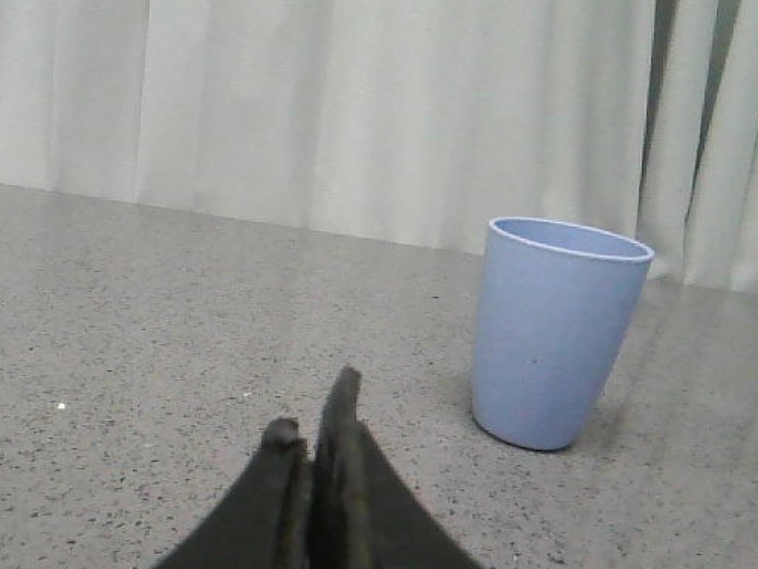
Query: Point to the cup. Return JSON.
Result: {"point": [555, 331]}
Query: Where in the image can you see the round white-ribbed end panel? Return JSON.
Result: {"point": null}
